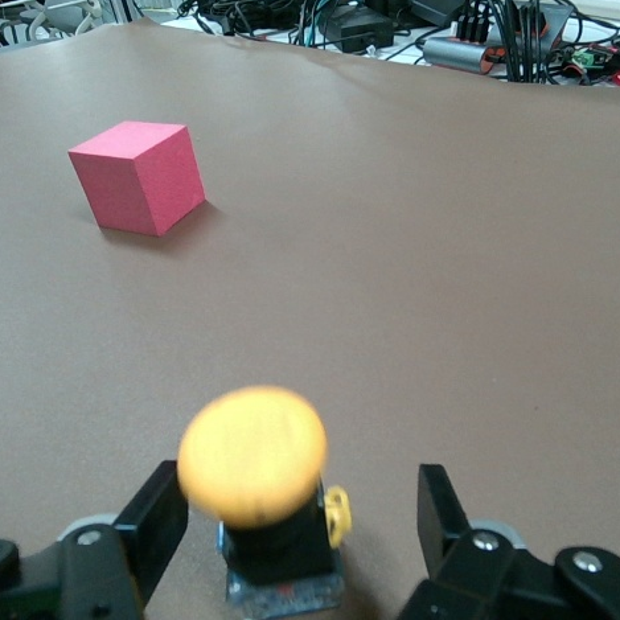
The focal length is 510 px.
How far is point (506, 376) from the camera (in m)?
0.238
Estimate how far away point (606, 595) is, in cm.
9.3
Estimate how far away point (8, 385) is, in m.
0.261
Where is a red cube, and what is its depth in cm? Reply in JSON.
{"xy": [138, 167], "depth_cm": 33.0}
